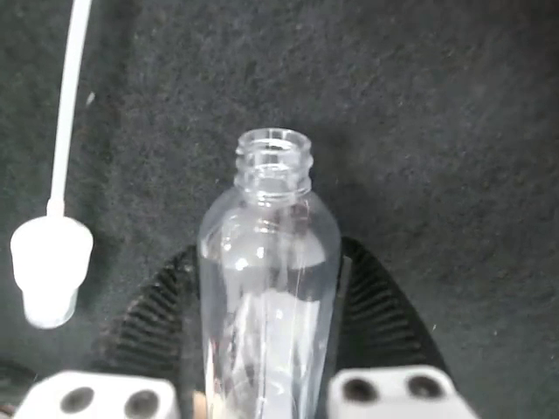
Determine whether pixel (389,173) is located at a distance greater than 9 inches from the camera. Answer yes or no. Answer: No
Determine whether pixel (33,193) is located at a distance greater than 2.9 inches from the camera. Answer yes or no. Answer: Yes
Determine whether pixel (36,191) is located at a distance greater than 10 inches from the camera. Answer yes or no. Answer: No
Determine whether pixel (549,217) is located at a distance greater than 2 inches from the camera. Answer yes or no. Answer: Yes
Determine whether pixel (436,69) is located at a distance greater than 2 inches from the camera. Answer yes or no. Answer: Yes
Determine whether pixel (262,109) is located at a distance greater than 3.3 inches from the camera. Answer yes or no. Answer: Yes
